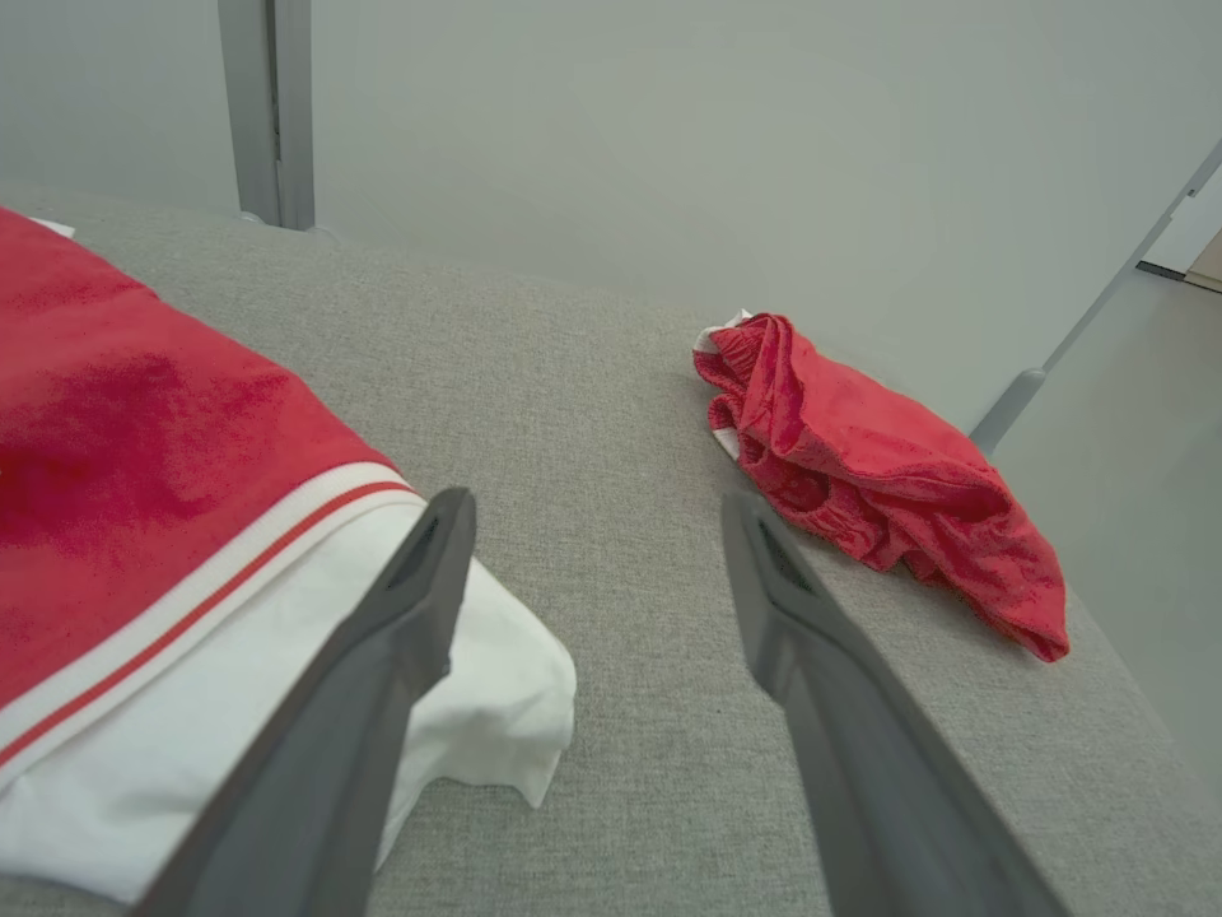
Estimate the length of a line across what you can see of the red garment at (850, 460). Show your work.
Physical size ≈ 18.8 cm
Edges: (695, 361), (1064, 596)
Size in the image = √((1064 − 695)² + (596 − 361)²) = 437 px
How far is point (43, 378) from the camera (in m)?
0.154
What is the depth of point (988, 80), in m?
0.611
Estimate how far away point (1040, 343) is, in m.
0.825
